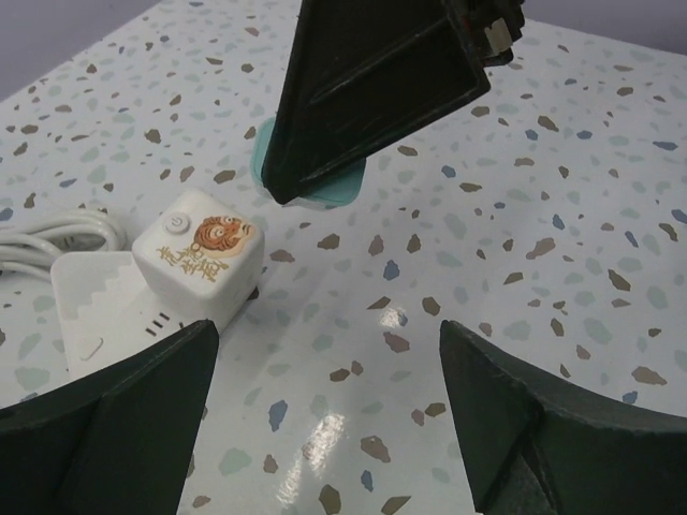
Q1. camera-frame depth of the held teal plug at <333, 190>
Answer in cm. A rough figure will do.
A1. about 16 centimetres

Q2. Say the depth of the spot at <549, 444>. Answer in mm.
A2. about 71 millimetres

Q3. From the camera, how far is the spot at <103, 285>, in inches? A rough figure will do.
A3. about 11 inches

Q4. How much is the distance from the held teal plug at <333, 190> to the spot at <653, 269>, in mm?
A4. about 295 millimetres

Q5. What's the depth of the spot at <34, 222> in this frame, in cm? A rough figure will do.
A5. about 31 centimetres

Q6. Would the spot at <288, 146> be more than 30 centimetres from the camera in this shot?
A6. no

